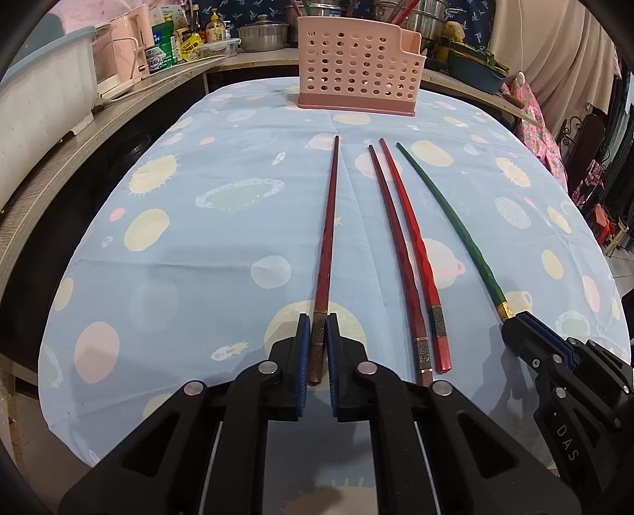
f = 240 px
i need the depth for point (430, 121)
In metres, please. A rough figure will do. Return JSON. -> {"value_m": 0.31}
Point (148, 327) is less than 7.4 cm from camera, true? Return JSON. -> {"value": false}
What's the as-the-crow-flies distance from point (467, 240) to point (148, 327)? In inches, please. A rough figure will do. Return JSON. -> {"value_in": 9}
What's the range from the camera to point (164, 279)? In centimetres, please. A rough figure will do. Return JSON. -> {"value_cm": 14}
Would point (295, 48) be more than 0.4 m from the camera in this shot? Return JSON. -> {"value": true}
